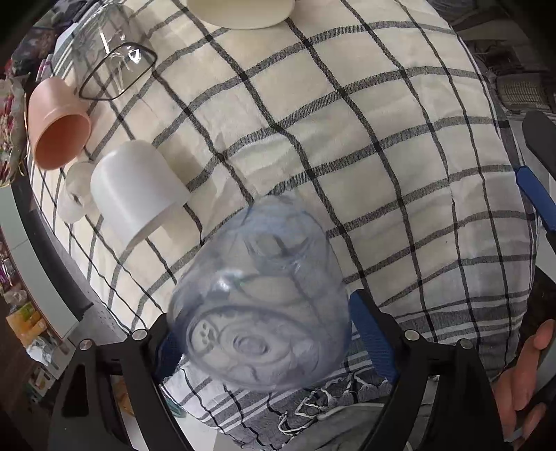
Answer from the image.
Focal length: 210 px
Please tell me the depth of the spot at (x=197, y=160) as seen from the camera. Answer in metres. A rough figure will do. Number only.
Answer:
0.16
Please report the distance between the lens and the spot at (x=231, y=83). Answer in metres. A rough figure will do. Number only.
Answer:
0.13
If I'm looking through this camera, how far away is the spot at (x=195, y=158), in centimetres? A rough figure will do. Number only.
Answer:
16
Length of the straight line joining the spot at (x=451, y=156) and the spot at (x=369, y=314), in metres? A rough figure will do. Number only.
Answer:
0.17
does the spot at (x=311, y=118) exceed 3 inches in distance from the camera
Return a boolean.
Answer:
True
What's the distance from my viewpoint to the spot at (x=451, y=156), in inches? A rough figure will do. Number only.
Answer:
5
